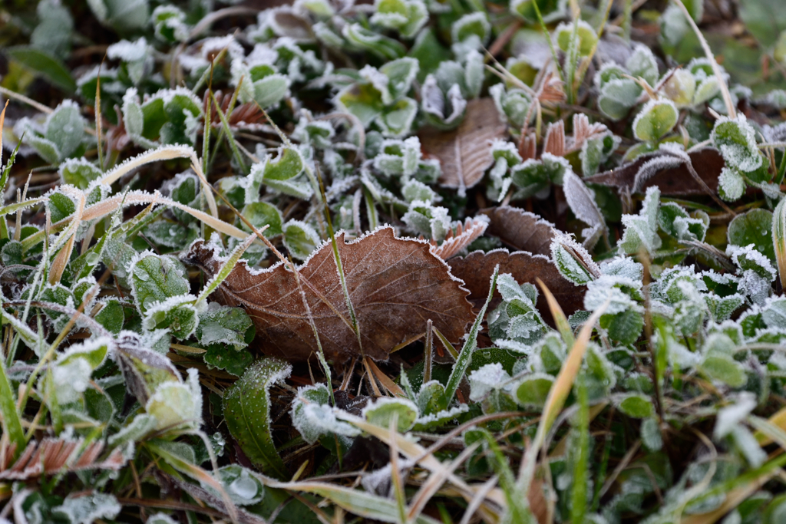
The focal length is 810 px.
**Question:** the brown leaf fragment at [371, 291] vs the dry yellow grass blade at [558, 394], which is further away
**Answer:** The brown leaf fragment

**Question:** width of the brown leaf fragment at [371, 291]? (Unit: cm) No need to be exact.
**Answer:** 3 centimeters

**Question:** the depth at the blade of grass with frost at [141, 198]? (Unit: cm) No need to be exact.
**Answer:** 22 centimeters

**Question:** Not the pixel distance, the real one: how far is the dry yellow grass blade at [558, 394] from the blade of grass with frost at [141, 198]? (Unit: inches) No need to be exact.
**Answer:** 5 inches

